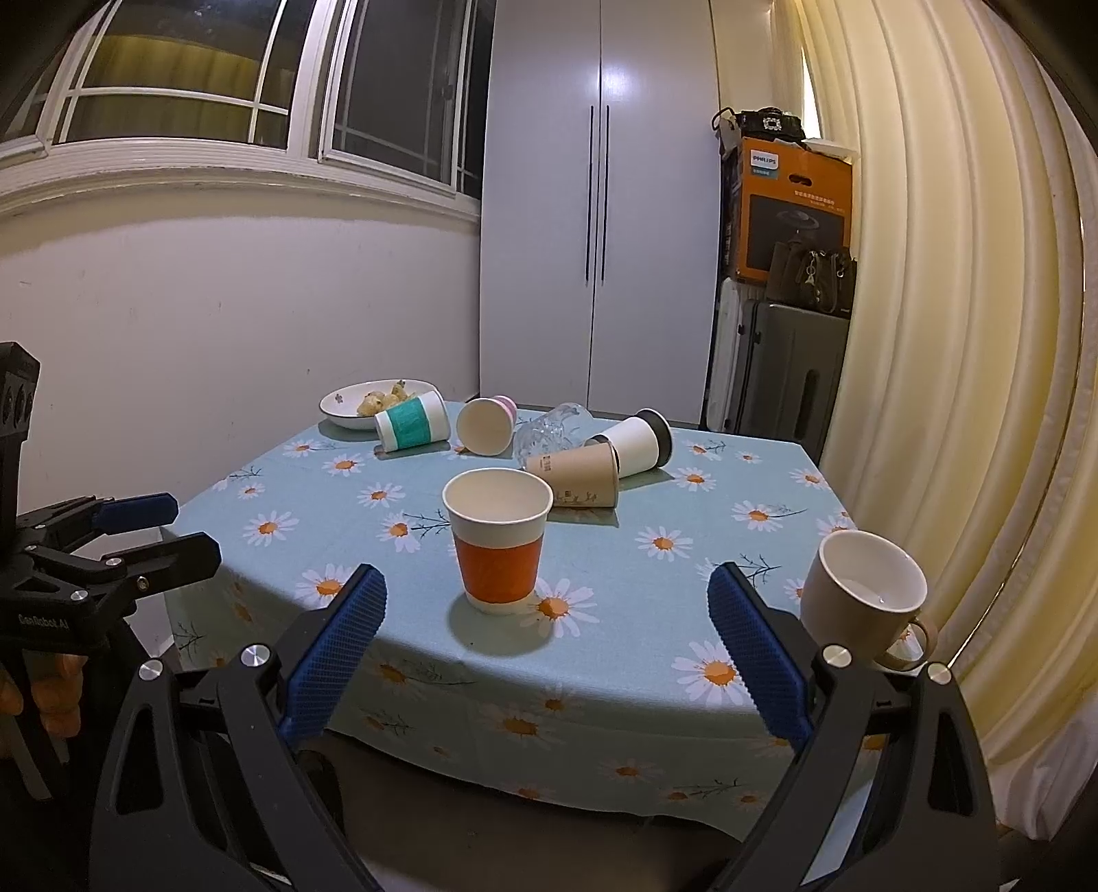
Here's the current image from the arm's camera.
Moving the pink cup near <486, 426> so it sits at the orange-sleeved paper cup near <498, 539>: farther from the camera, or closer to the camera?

closer

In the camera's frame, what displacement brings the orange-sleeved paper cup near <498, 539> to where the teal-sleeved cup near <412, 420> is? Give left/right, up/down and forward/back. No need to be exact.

144 millimeters to the left, 99 millimeters up and 276 millimeters forward

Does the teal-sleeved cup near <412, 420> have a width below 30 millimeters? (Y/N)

N

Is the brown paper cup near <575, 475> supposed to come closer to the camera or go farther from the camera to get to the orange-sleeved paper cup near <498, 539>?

closer

